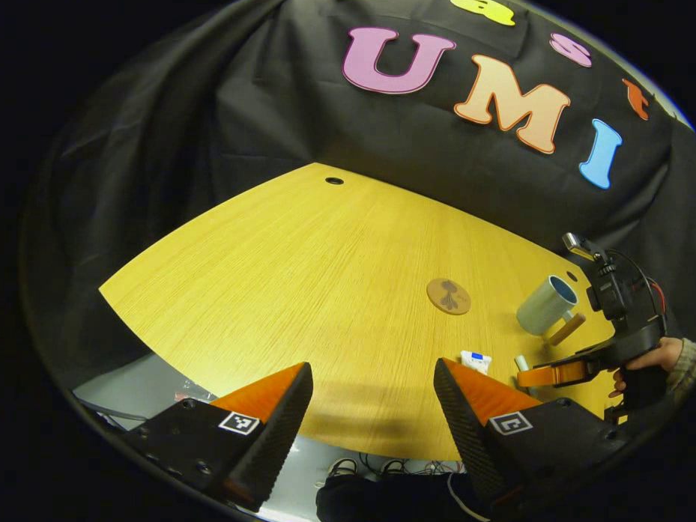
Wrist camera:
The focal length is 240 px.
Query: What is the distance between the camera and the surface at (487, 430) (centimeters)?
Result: 5.7 cm
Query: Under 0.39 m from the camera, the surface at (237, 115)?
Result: no
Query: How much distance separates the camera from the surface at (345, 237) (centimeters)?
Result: 45.6 cm
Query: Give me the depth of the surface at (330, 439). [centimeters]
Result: 16.8 cm
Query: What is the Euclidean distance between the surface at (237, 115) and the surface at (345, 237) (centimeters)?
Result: 67.0 cm
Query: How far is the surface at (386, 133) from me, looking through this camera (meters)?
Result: 0.635 m
